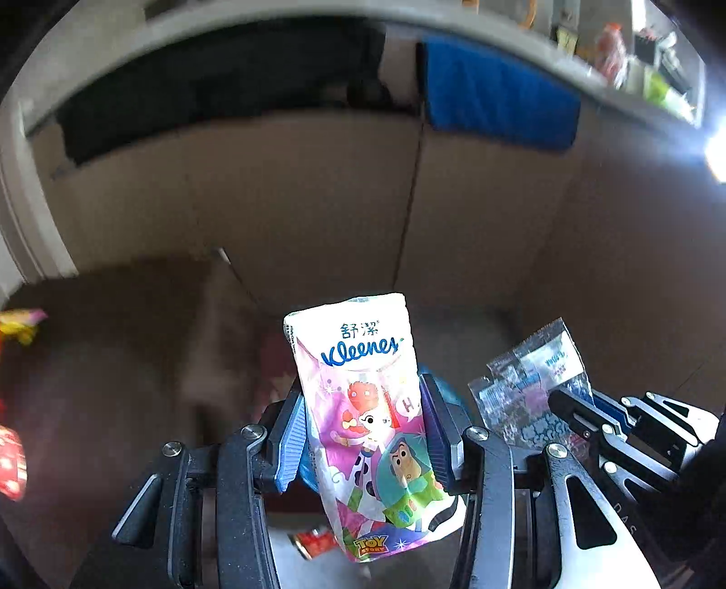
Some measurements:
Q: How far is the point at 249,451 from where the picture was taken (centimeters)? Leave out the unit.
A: 6.8
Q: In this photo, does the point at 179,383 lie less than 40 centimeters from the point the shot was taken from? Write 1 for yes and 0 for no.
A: 1
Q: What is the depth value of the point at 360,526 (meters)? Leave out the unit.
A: 0.084
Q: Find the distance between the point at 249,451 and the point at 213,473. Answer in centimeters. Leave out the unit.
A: 1.4
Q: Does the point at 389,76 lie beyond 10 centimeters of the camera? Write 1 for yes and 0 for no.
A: 1
